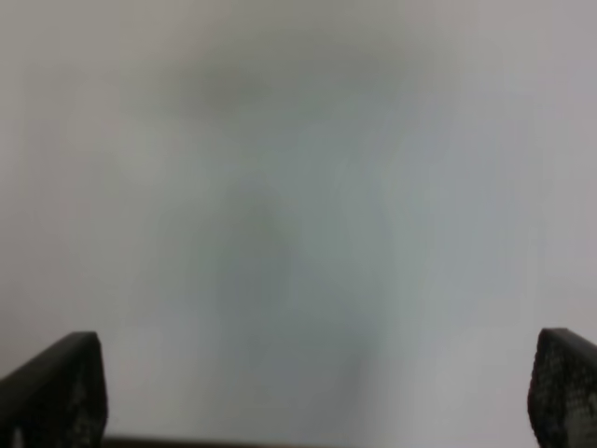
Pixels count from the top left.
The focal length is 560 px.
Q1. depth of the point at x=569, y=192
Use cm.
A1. 34.4 cm

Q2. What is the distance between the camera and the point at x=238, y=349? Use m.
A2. 0.316 m

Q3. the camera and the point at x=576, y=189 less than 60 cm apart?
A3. yes

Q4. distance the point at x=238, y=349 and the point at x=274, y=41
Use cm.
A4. 20.9 cm

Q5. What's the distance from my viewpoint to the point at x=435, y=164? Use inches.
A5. 13.9 in

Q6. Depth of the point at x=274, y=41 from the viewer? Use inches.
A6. 15.2 in

